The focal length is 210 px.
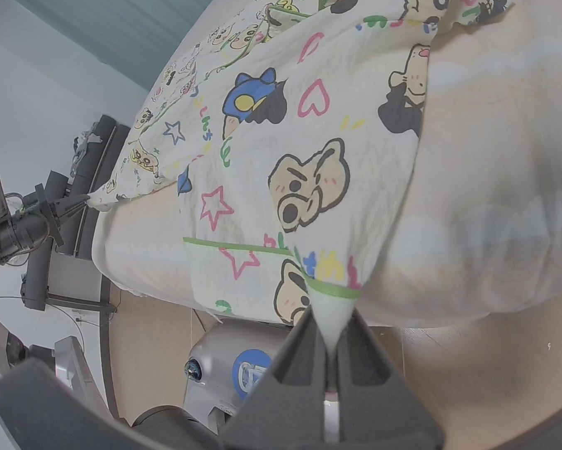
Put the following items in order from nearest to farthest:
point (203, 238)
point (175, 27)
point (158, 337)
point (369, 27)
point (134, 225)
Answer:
point (369, 27)
point (203, 238)
point (134, 225)
point (158, 337)
point (175, 27)

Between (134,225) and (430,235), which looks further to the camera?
(134,225)

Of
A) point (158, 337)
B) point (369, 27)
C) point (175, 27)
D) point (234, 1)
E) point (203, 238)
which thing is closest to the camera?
point (369, 27)

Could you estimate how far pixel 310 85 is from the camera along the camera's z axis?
0.327 feet

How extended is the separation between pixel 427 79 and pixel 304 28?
0.081 m

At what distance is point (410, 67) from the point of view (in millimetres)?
71

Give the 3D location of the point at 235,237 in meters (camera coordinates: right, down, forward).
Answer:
(-0.025, 0.007, 0.122)

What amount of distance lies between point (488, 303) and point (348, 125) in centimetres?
9.9

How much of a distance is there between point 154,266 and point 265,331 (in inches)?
8.95

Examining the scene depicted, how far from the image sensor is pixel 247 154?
0.402ft

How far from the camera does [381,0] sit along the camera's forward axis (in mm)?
67

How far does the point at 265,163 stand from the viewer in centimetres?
11.4

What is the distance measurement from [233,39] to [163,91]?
10.50 inches

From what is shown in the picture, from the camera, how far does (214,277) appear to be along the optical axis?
0.410ft

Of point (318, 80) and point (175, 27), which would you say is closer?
point (318, 80)

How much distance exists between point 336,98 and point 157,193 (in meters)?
0.204

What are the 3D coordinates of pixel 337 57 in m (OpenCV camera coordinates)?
(0.026, -0.085, 0.085)

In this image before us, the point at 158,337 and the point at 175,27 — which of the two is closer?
the point at 158,337

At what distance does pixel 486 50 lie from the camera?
50 millimetres

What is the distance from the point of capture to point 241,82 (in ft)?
0.419

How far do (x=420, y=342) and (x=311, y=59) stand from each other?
0.521 meters

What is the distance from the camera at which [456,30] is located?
0.061 meters

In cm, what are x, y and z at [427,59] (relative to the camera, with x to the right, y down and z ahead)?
(7.1, -8.2, 7.0)
